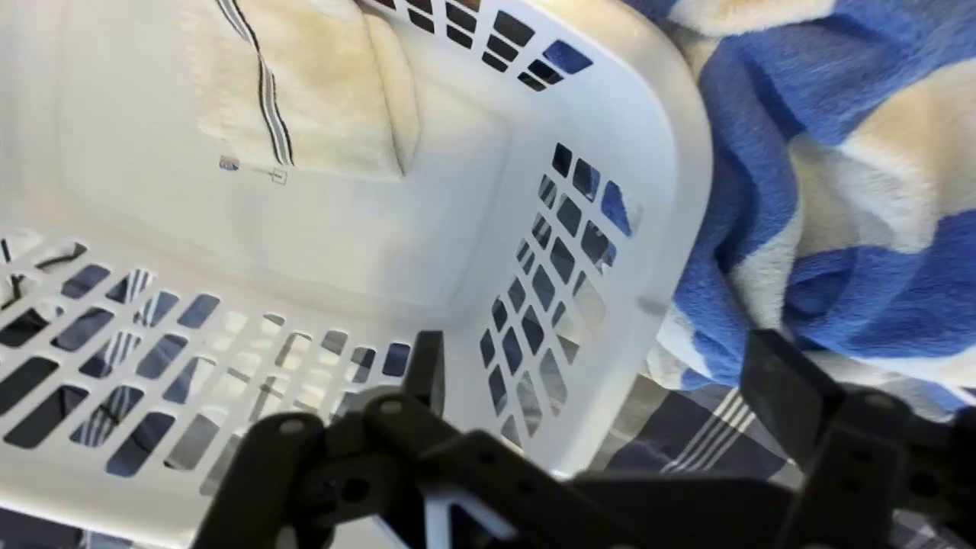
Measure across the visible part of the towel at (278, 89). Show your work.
Physical span: about 18.9 cm
Endpoints: (194, 89), (412, 89)
Apparent span = 412 - 194 = 218 px
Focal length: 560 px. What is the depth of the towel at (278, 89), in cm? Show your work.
Depth = focal length * physical span / apparent span = 560 * 18.9 / 218 = 48.6 cm
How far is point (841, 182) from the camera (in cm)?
26.8
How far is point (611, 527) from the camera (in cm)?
7.4
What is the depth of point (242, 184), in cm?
52.9
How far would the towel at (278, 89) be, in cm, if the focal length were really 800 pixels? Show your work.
Depth = focal length * physical span / apparent span = 800 * 18.9 / 218 = 69.4 cm
